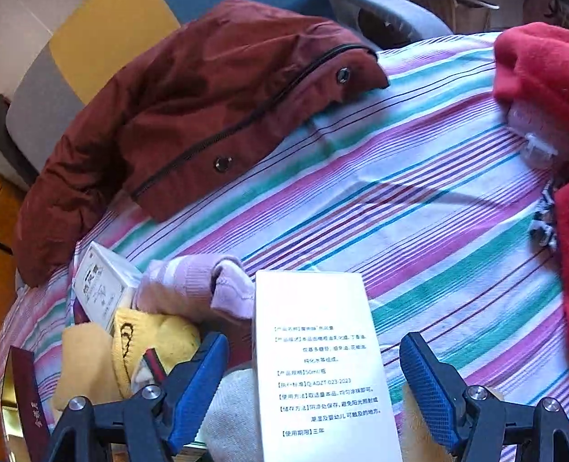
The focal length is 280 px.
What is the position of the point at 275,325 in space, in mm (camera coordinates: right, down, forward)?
(-4, 36, 103)

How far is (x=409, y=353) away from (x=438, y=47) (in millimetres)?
308

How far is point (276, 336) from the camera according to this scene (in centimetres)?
10.0

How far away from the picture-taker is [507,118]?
0.167 meters

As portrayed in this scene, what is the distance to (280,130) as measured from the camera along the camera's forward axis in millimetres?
223

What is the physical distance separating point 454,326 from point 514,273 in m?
0.054

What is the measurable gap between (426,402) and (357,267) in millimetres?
101

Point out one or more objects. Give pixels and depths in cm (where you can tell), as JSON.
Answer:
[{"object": "white box", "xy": [322, 385], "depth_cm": 8.8}, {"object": "lilac sock", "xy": [196, 287], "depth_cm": 15.7}, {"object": "grey sock", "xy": [232, 437]}, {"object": "maroon jacket", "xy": [205, 110], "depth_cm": 22.7}]

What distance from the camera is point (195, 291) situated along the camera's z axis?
15.7cm

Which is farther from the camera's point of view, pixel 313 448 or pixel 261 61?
pixel 261 61

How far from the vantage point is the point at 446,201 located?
0.538ft

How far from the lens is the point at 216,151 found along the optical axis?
227 mm

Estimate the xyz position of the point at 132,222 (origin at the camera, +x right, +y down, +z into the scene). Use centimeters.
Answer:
(-16.1, -1.2, 26.4)

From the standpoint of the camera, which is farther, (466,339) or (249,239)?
(249,239)

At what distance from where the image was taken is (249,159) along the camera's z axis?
230mm

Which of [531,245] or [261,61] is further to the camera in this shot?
[261,61]

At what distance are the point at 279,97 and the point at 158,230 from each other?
0.158 m

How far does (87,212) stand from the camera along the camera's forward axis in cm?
28.1
